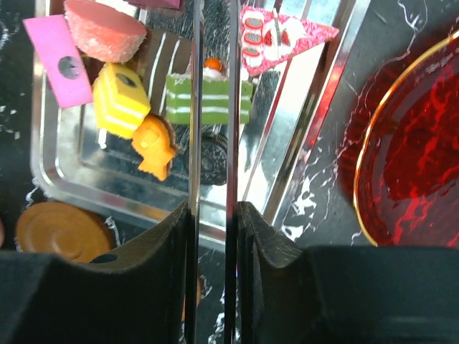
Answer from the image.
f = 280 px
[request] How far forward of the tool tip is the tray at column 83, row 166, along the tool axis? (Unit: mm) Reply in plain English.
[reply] The gripper's remaining advance to be level with the tray at column 83, row 166 is 110mm.
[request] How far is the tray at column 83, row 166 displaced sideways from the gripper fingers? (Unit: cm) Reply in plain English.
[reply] The left-right offset of the tray at column 83, row 166 with respect to the end effector is 14.1cm to the left.
